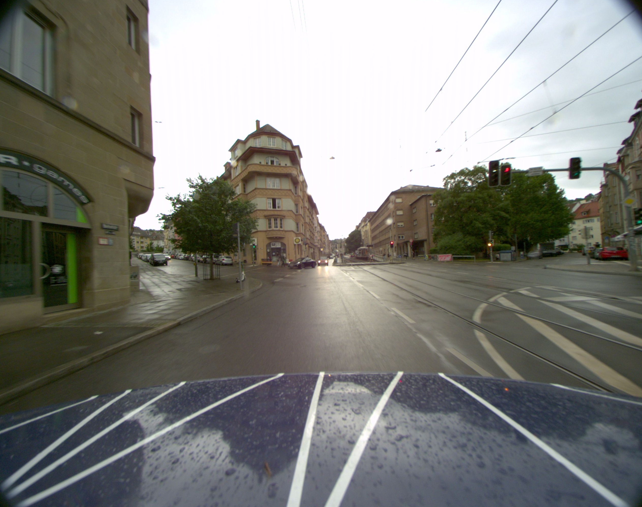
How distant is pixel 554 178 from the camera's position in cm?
5136

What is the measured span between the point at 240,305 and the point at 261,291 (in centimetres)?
315

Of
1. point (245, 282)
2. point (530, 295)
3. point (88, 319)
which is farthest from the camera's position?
point (245, 282)

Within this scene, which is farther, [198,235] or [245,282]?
[245,282]

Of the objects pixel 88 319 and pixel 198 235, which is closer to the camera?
pixel 88 319

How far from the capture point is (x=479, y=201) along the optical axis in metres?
35.3

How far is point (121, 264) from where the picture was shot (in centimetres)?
724

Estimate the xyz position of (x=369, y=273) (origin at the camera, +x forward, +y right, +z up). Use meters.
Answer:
(18.86, 3.96, -1.67)

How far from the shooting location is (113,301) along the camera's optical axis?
271 inches

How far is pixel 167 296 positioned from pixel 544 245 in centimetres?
7374

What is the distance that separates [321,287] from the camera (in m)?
11.6

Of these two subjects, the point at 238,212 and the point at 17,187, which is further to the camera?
the point at 238,212

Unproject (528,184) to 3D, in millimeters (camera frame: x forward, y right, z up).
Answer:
(51124, 45958, 15247)

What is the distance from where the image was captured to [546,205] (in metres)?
51.4

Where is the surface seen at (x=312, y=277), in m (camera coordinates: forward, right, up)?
(16.74, -0.59, -1.77)

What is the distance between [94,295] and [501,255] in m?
43.1

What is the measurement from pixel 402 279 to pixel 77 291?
45.3 ft

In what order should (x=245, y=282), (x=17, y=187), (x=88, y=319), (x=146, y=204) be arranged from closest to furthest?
(x=17, y=187), (x=88, y=319), (x=146, y=204), (x=245, y=282)

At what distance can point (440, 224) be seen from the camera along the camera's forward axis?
3954cm

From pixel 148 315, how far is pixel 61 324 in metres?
1.67

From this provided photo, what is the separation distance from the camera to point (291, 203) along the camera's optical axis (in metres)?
36.2

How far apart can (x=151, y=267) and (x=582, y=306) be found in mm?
38006

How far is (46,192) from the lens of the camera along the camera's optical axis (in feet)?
18.0
